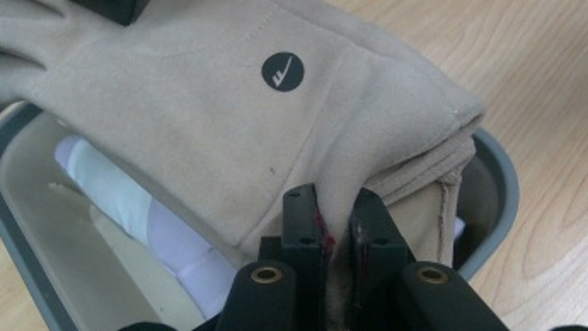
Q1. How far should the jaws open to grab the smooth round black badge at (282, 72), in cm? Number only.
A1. 1.5

